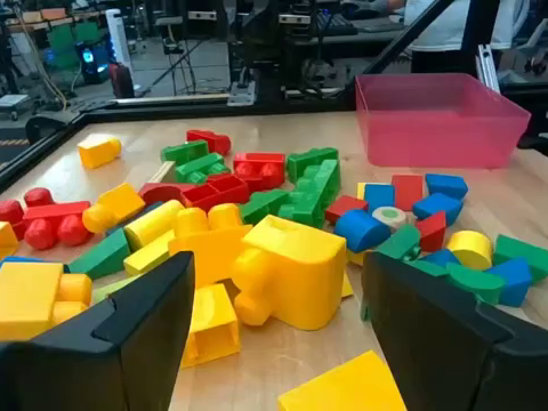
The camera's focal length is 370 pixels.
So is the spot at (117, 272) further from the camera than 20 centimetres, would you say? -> Yes.
